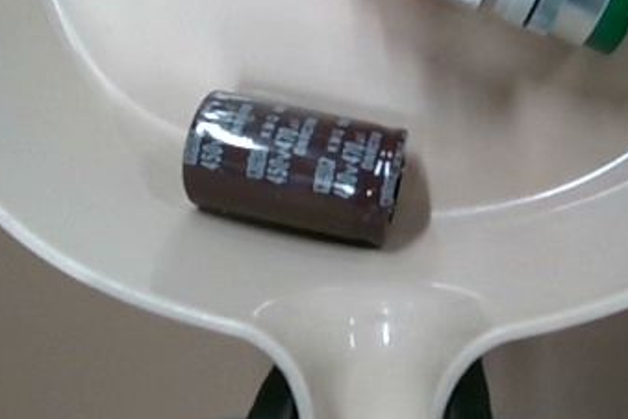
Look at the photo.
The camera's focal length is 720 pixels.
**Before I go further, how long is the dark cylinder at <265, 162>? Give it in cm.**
6 cm

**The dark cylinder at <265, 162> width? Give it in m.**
0.03 m

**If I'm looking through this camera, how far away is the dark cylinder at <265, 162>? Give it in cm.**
19 cm

